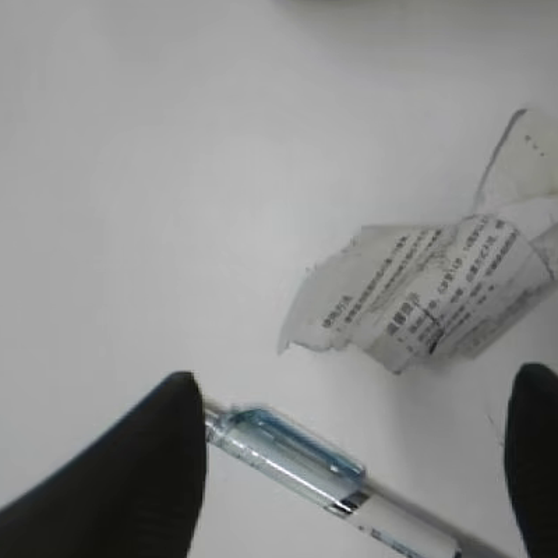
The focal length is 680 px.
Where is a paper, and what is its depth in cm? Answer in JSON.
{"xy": [438, 289], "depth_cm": 17.0}
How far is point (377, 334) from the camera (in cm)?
16.5
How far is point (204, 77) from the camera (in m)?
0.21
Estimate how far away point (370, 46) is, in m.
0.21
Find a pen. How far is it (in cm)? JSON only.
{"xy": [335, 491], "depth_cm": 20.4}
